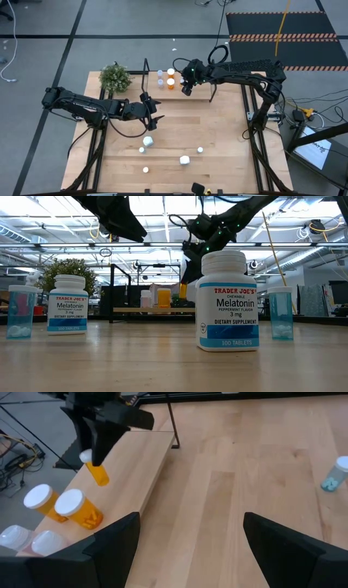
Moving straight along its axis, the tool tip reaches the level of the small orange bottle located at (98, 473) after 18.8 centimeters.
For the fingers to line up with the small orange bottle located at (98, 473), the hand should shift 13.8 centimeters to the left.
